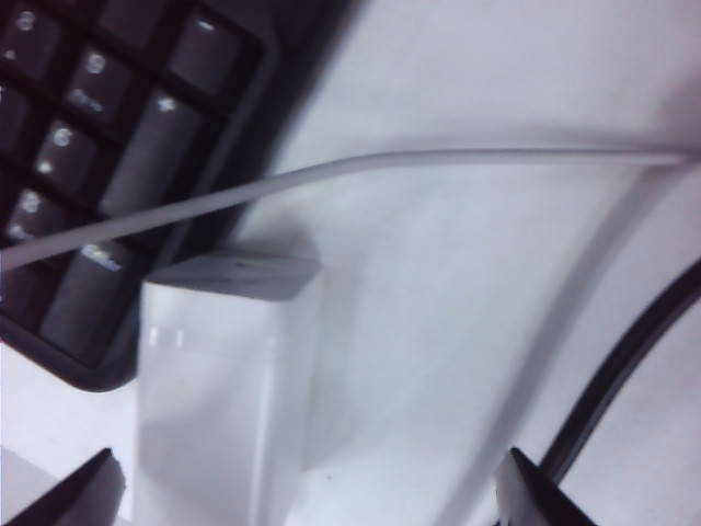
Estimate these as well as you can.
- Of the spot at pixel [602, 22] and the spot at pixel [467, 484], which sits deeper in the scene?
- The spot at pixel [467, 484].
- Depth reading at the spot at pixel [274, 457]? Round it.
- 0.11 m.
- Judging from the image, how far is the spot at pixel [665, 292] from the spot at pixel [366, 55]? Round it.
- 0.09 m.
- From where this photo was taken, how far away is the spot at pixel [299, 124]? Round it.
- 0.13 m.
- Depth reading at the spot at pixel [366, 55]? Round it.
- 0.12 m.
